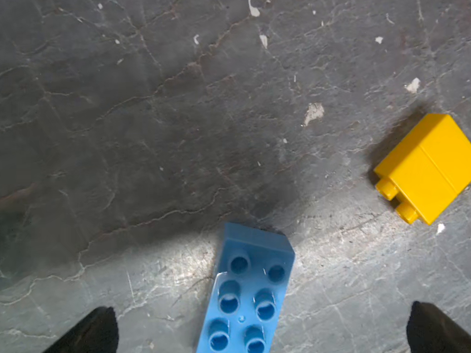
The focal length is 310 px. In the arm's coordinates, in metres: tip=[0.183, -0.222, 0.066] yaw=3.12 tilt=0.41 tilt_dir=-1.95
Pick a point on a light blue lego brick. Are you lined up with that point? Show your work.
Light blue lego brick: pixel (256, 259)
Going straight down, the gripper lands at: (251, 273)
Offset right in the picture: about 0.002 m
Offset up in the picture: about 0.005 m
Picture right, in the arm's axes = (cos(yaw), sin(yaw)) = (cos(3.12), sin(3.12)) = (-1.000, 0.022)
Picture up, in the arm's axes = (-sin(yaw), cos(yaw)) = (-0.022, -1.000)
Move = offset right * picture right + offset up * picture up = 0.002 * (-1.000, 0.022) + 0.005 * (-0.022, -1.000) = (-0.002, -0.005) m
Target = tip + move = (0.183, -0.222) + (-0.002, -0.005) = (0.181, -0.227) m
Distance to move = sqrt((-0.002)^2 + (-0.005)^2) = 0.005 m
Lined up (within 0.02 m)? 0.005 < 0.02, so yes
